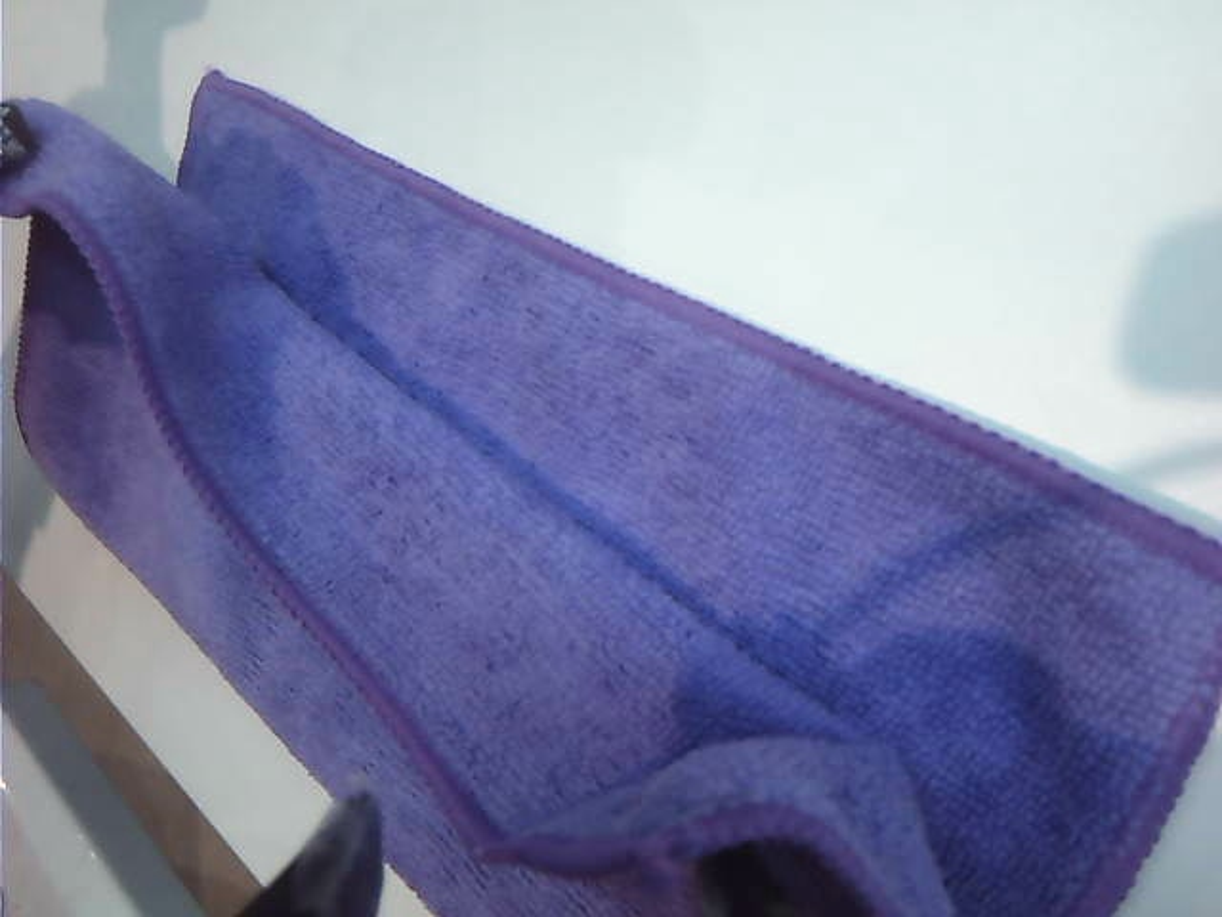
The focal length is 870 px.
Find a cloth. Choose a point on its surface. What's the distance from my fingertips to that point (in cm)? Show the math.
Where the fingertips would meet: pixel (540, 794), depth ≈ 9.6 cm
Cloth: pixel (632, 575), depth ≈ 16.6 cm
Ahead = object depth - fingertip depth = 16.6 - 9.6 = 7.0 cm
Right of the fingertips ≈ 1.1 cm
Down from the fingertips ≈ -1.4 cm
Straight-line distance = √(ahead² + right² + down²) = √(7.0² + 1.1² + (-1.4)²) = 7.2 cm
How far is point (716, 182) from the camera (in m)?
0.168
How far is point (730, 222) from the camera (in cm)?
16.6
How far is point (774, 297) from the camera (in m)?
0.161
